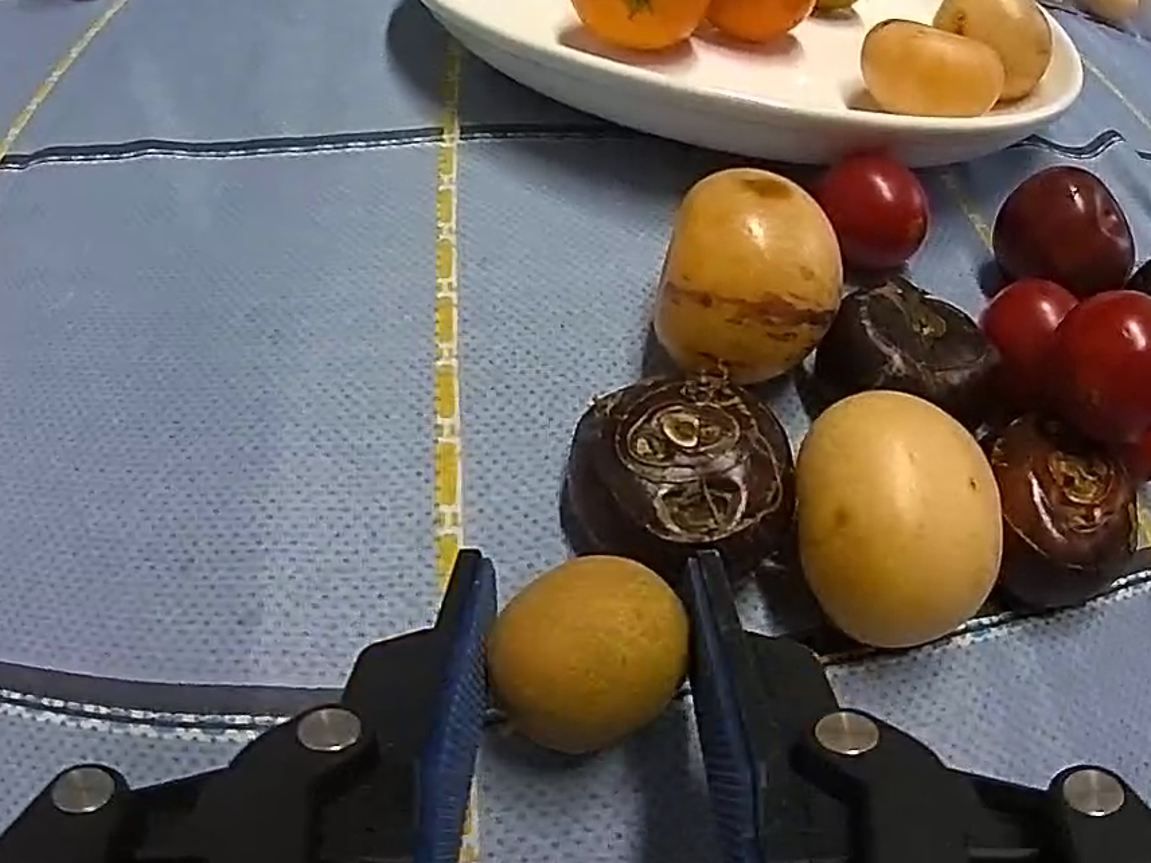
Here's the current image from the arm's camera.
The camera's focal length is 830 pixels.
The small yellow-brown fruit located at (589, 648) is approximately 29 millimeters in width.
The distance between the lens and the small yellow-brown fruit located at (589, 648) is 103 millimeters.
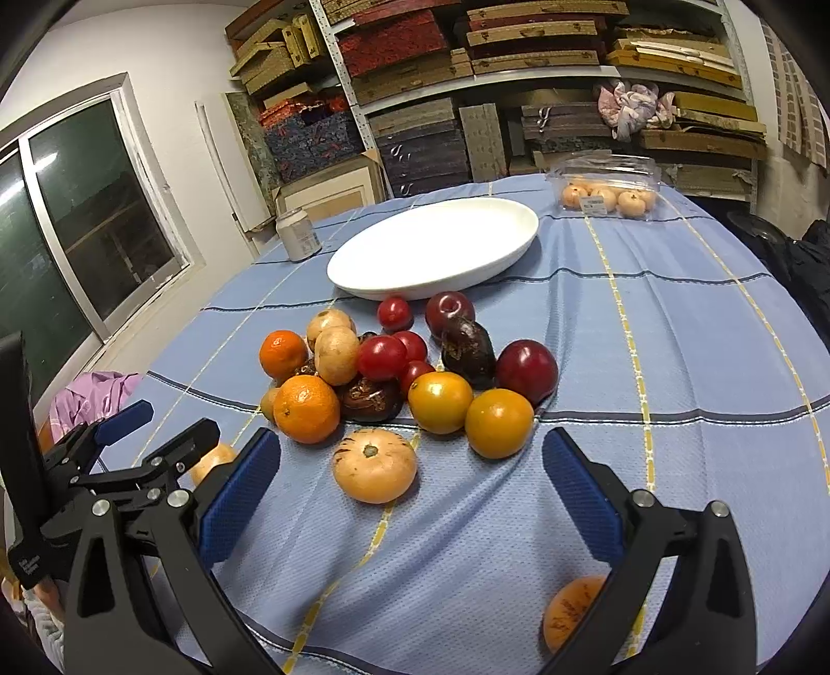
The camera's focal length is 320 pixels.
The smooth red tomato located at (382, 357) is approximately 32 millimeters in width.
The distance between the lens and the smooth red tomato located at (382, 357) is 204 millimeters.
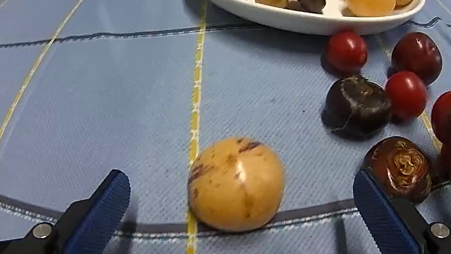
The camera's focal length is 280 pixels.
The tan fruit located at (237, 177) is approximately 42 millimeters in width.
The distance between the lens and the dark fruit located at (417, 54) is 170 millimeters.
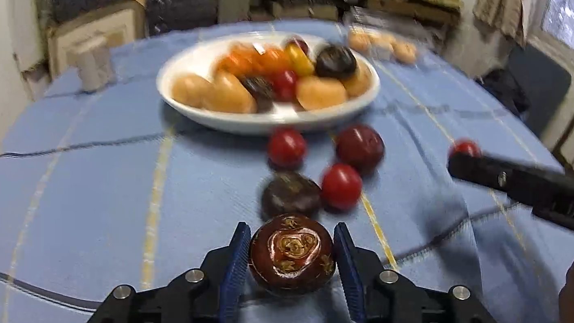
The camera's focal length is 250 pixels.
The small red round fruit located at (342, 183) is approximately 28 millimeters in width.
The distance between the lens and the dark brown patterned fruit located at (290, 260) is 104 millimeters.
